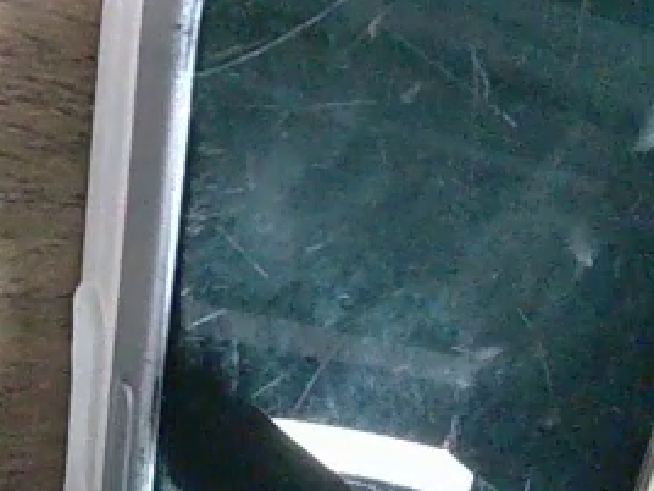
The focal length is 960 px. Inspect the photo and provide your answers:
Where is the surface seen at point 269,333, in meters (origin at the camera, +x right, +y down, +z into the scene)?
(-0.005, 0.008, 0.087)

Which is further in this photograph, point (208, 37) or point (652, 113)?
point (652, 113)

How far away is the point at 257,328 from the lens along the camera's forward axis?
0.281 ft

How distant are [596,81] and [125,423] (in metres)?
0.055

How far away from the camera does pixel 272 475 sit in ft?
0.300

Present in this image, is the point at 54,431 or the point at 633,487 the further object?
the point at 633,487

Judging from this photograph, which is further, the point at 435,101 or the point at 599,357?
the point at 599,357

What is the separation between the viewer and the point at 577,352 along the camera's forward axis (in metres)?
0.108

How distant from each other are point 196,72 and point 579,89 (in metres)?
0.040

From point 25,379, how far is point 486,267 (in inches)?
1.82

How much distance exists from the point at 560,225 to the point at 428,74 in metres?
0.024

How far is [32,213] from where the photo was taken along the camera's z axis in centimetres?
8.2

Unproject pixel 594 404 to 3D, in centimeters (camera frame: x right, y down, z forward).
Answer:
(2.9, 1.8, 11.1)

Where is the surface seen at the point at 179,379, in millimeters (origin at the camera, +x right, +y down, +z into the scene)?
(-13, 12, 83)

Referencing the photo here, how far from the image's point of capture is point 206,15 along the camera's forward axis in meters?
0.074

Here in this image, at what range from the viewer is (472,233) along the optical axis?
0.095 metres

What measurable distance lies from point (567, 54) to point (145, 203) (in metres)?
0.043

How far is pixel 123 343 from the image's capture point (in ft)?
0.267

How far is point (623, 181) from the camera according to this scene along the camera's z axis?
0.102 meters

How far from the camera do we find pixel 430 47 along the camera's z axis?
8.5cm
